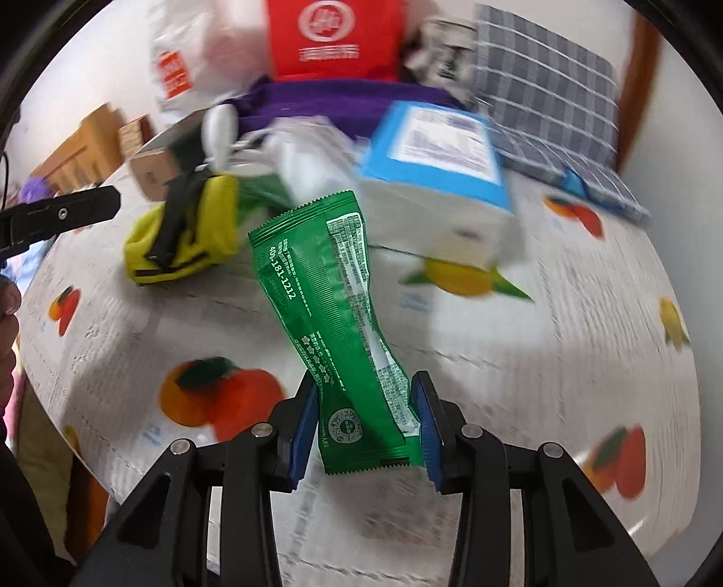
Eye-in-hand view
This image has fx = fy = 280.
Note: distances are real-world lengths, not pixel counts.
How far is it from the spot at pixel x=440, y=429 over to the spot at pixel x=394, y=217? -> 12.1 centimeters
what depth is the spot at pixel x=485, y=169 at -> 14.6 centimeters
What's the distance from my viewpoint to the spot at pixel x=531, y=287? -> 16.9 centimeters
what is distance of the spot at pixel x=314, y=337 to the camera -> 10.4 centimeters
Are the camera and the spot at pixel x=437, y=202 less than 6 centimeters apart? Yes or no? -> No
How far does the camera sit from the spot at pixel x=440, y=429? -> 7.7 centimeters
